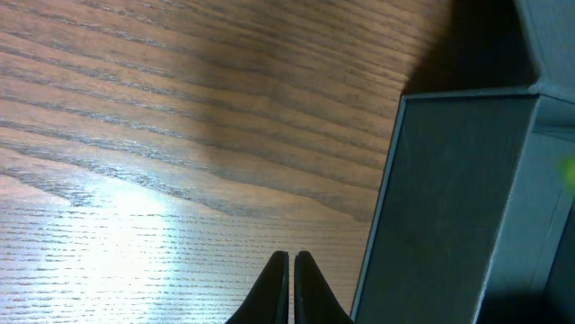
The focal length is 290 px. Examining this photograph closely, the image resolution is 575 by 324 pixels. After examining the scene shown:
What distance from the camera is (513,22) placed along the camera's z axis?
7.97 inches

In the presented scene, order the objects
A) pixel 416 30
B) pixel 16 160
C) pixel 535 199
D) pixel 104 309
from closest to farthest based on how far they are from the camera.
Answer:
1. pixel 16 160
2. pixel 104 309
3. pixel 416 30
4. pixel 535 199

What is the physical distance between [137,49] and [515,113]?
0.177 meters

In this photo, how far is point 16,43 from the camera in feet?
0.416

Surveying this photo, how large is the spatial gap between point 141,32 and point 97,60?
0.080 feet

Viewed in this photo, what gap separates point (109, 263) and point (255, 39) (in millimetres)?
143

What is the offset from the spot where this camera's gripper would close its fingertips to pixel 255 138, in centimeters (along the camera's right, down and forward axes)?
(-1.9, -4.7, 7.0)

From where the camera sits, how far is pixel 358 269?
204mm

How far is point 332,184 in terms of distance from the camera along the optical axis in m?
0.185

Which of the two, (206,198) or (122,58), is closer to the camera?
(122,58)

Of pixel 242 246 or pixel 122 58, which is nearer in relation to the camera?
pixel 122 58

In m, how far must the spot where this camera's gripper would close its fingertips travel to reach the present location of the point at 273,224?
0.084

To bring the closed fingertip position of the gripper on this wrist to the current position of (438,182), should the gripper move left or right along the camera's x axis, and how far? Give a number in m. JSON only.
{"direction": "right", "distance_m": 0.083}

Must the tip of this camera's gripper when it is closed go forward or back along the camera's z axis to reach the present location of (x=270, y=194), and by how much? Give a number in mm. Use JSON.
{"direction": "forward", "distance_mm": 79}

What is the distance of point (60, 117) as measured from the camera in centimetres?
13.7

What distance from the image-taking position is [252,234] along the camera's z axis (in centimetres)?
17.6

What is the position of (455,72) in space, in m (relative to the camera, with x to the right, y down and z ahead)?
(0.112, -0.061, 0.196)

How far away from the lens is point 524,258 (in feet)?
0.829

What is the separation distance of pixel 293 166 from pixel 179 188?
66 mm

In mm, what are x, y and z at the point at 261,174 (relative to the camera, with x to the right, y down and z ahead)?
(-16, 7, 171)

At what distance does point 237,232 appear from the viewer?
173 millimetres

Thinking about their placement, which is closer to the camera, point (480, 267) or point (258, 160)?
point (480, 267)

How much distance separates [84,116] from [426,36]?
200 mm

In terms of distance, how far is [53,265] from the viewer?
5.83 inches

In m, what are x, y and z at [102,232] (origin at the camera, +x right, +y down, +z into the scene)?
(-0.098, 0.037, 0.152)

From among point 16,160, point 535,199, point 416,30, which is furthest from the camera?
point 535,199

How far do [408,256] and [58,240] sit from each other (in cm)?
19.1
